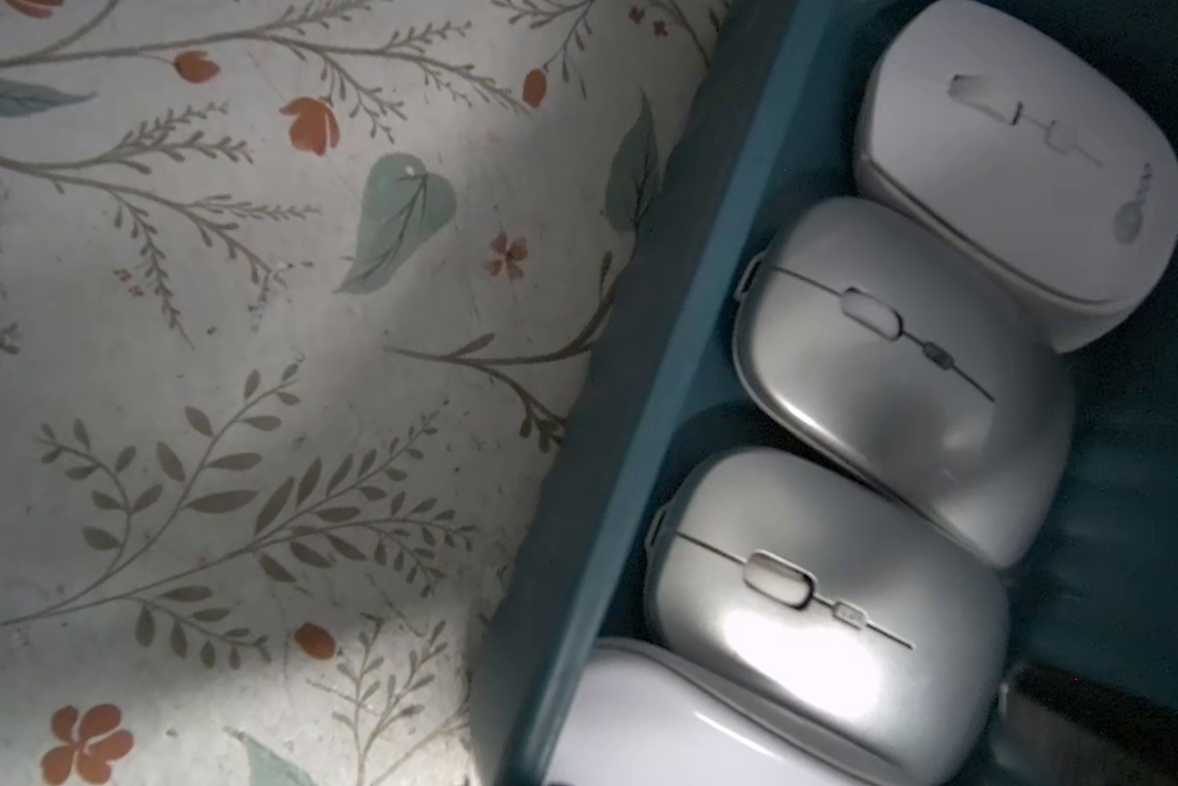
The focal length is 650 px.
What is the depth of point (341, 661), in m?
0.143
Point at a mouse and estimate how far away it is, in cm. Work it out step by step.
Location: (893, 358)
Opposite edges: (845, 470), (981, 271)
Size in the image = √((981 - 845)² + (470 - 271)²) = 241 px
Physical size ≈ 5.1 cm
Distance from the camera = focal length × physical size / size in the image = 650 × 5.1 / 241 = 13.8 cm
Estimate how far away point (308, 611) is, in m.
0.141
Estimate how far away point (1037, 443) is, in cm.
13.8
